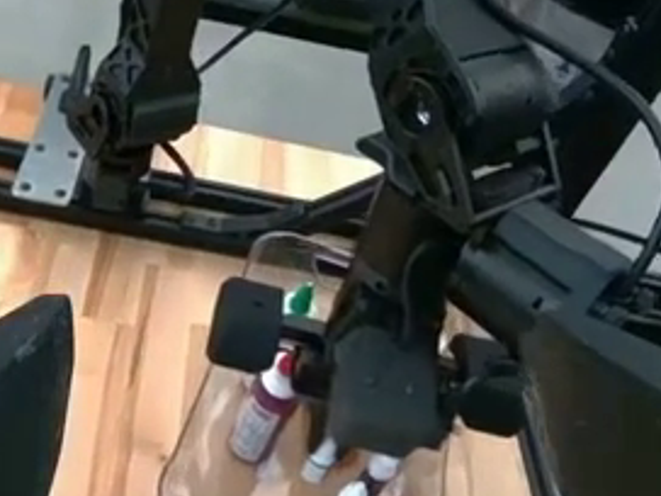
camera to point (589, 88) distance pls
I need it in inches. About 24.0 inches.
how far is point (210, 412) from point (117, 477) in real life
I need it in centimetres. About 8.7 centimetres.
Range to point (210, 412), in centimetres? About 59.1 centimetres.
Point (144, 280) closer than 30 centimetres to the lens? No.
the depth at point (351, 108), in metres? About 2.392 metres.
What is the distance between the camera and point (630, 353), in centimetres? About 9.4 centimetres.
